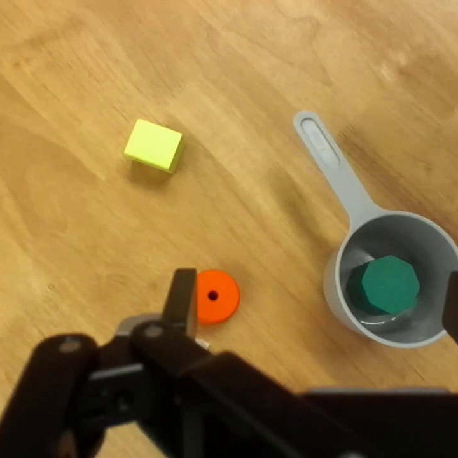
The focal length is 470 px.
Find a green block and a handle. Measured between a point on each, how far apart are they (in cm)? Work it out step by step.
Green block: at (381, 288), depth ~ 30.7 cm
Handle: at (362, 210), depth ~ 29.7 cm
Gap across the image ~ 5.3 cm
Depth gap = 30.7 - 29.7 = 1.0 cm
Total distance = sqrt(gap across the image**2 + depth gap**2) = sqrt(5.3**2 + 1.0**2) = 5.4 cm
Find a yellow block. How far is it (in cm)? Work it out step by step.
Pixel: (156, 142)
Edges: (129, 136), (179, 154)
Apparent size = sqrt((179 - 129)**2 + (154 - 136)**2) = 53 px
Real size ~ 3.7 cm
Distance from the camera = focal length * real size / apparent size = 470 * 3.7 / 53 = 32.8 cm
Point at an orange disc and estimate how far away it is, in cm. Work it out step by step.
Pixel: (218, 290)
Edges: (218, 270), (218, 322)
Apparent size = 322 - 270 = 52 px
Real size ~ 3.6 cm
Distance from the camera = focal length * real size / apparent size = 470 * 3.6 / 52 = 32.5 cm
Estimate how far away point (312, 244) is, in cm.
35.4
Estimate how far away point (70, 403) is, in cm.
9.0
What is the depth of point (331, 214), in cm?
36.0
